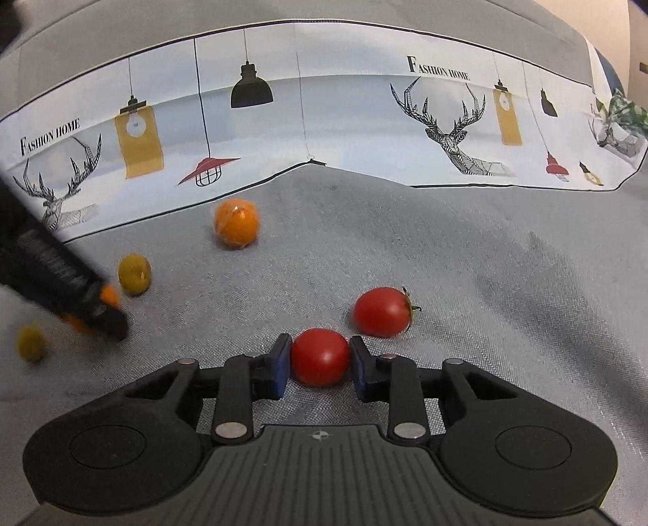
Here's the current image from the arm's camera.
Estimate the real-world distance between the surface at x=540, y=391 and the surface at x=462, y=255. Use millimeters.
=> 118 mm
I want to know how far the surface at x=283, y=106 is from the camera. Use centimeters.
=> 35.6 cm
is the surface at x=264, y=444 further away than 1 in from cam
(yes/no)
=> Yes
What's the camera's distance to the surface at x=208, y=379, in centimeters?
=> 8.6 cm
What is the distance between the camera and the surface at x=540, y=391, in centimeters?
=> 12.3 cm
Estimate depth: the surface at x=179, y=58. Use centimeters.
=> 29.1 cm
